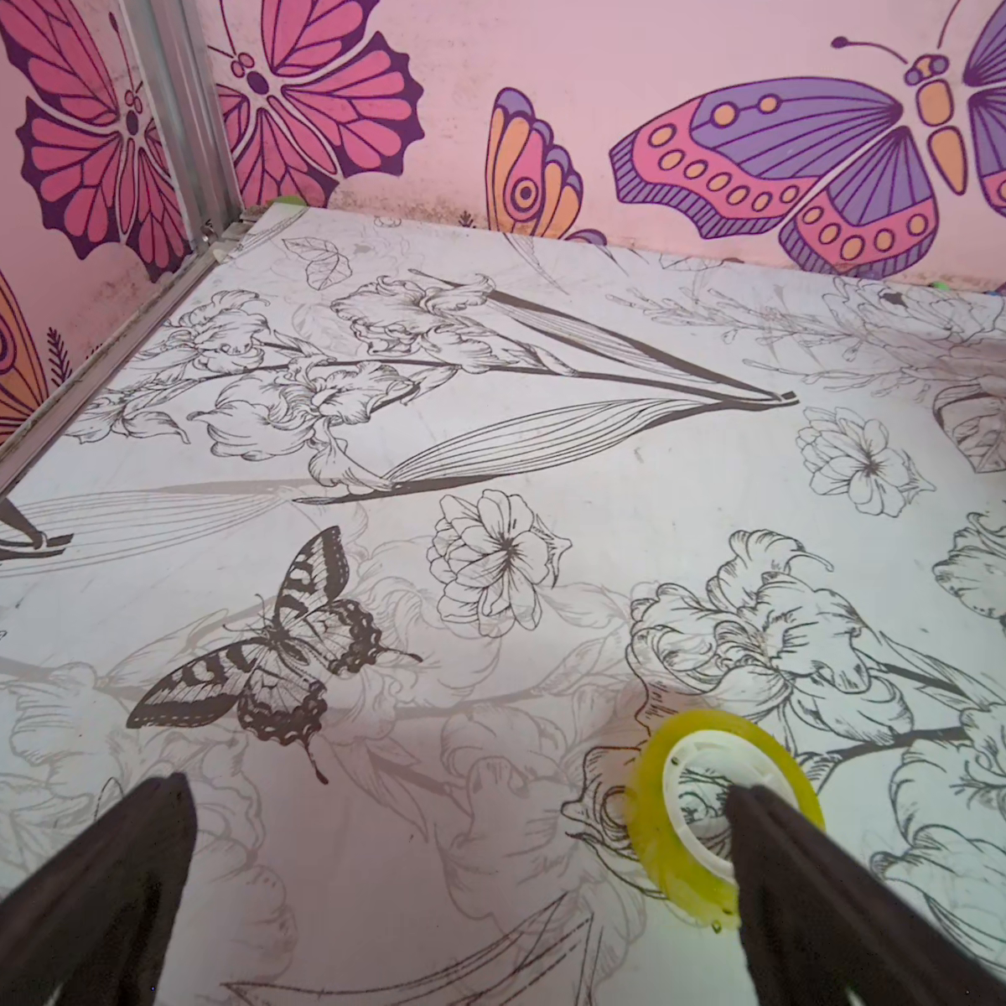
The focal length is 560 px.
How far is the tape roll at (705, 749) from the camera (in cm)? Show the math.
Real span ≈ 5.0 cm
Edges: (647, 874), (777, 741)
Span in pixels = √((777 - 647)² + (874 - 741)²) = 186 px
Distance = focal length × real span / span in pixels = 560 × 5.0 / 186 = 15.1 cm
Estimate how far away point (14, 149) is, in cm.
30.3
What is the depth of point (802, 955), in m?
0.083
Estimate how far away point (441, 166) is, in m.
0.402
